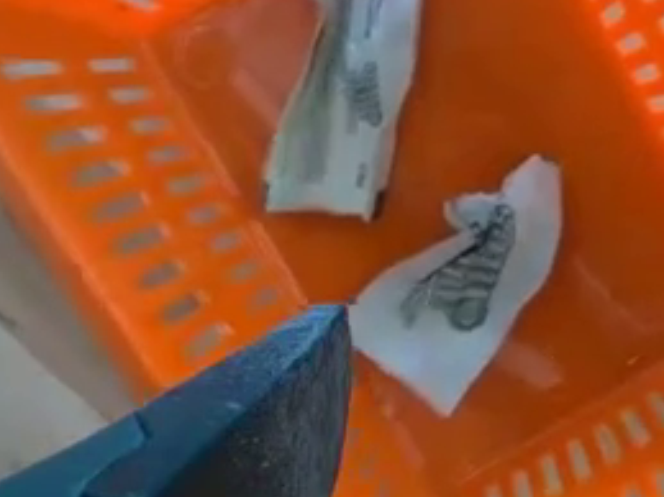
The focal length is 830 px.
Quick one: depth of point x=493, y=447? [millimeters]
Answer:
The depth is 193 mm.
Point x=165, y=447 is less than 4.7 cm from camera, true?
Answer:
No
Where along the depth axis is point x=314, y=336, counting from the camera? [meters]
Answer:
The camera is 0.098 m from point x=314, y=336.
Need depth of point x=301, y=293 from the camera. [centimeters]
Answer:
About 19.5 cm.
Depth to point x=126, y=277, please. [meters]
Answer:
I'd say 0.148 m.
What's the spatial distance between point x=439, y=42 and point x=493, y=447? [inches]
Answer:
It comes to 3.7 in.
